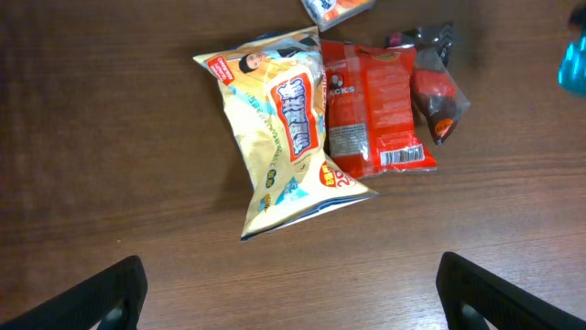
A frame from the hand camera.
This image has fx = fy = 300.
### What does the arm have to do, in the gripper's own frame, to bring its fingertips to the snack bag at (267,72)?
Move the gripper 2.5 cm left, 2.7 cm up and 22.4 cm forward.

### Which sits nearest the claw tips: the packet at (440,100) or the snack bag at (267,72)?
The nearer one: the snack bag.

